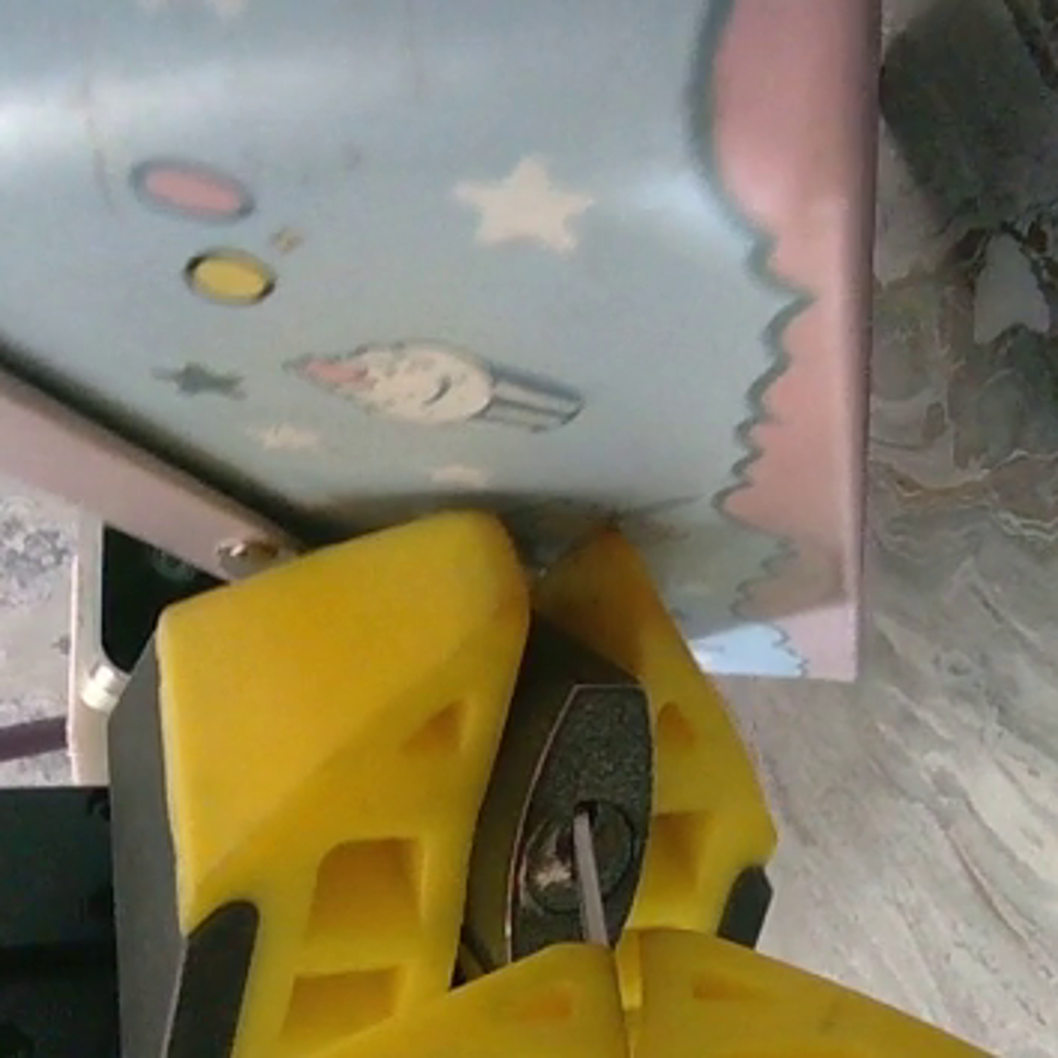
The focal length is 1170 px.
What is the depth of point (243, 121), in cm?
6.2
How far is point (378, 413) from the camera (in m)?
0.093
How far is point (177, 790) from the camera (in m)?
0.101
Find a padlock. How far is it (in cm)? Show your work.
Position in the image: (560, 799)
Opposite edges: (488, 794), (648, 834)
Size in pixels = sqrt((648 - 488)^2 + (834 - 794)^2) = 165 px
True size ≈ 1.6 cm
Depth = focal length * true size / size in pixels = 1170 * 1.6 / 165 = 11.3 cm
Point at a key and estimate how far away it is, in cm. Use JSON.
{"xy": [590, 889], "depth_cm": 10.6}
